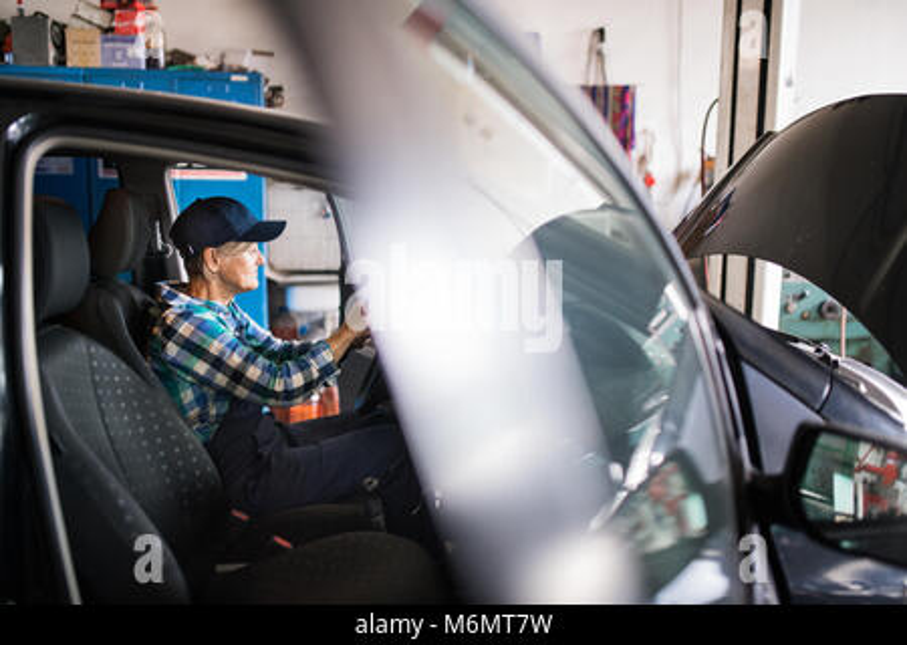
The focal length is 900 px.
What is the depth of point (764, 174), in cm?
187.2
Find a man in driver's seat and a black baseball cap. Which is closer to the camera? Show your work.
Man in driver's seat: pixel (258, 379), depth: about 201.4 cm
Black baseball cap: pixel (220, 226), depth: about 224.1 cm
Comparison: 201.4 < 224.1
Answer: man in driver's seat
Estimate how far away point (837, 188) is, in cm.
175.6
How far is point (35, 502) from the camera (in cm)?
129.6
